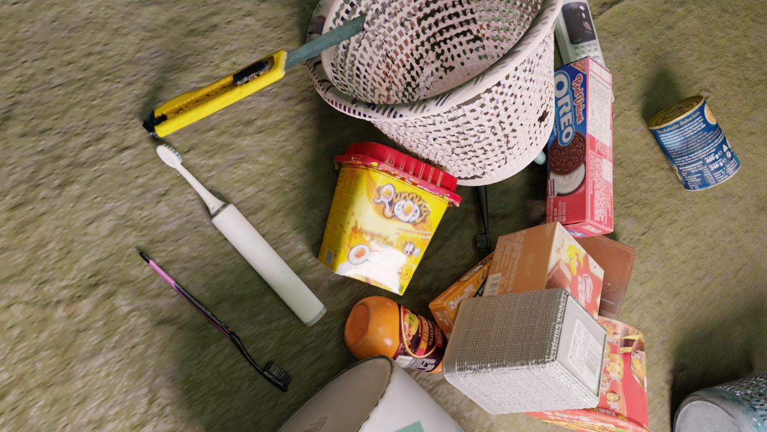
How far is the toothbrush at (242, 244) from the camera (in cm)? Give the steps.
Opposite edges: (161, 145), (318, 320)
Actual size parallel to the image plane ≈ 22.4 cm
Size in pixels = sqrt((318 - 161)^2 + (320 - 145)^2) = 235 px
Focal length ≈ 550 px
Distance from the camera = focal length * actual size / size in pixels = 550 * 22.4 / 235 = 52.4 cm
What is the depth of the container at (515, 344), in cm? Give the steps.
Opposite edges: (444, 351), (604, 351)
Actual size parallel to the image plane ≈ 14.6 cm
Size in pixels = 604 - 444 = 160 px
Distance from the camera = focal length * actual size / size in pixels = 550 * 14.6 / 160 = 50.2 cm
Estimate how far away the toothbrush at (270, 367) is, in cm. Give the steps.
Opposite edges: (139, 255), (291, 382)
Actual size parallel to the image plane ≈ 18.4 cm
Size in pixels = sqrt((291 - 139)^2 + (382 - 255)^2) = 198 px
Distance from the camera = focal length * actual size / size in pixels = 550 * 18.4 / 198 = 51.1 cm
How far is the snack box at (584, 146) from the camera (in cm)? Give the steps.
Opposite edges: (581, 58), (581, 236)
Actual size parallel to the image plane ≈ 21.1 cm
Size in pixels = 236 - 58 = 178 px
Distance from the camera = focal length * actual size / size in pixels = 550 * 21.1 / 178 = 65.2 cm
